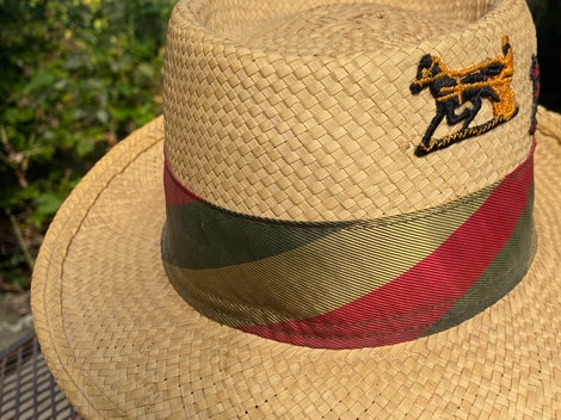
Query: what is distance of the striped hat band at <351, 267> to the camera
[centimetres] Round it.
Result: 35
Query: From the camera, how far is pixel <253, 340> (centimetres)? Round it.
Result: 38
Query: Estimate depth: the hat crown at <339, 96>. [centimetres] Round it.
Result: 33
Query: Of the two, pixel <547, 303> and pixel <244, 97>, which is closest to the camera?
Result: pixel <244, 97>
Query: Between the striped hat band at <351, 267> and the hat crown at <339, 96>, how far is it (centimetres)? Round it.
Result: 7
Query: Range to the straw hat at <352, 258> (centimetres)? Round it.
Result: 35
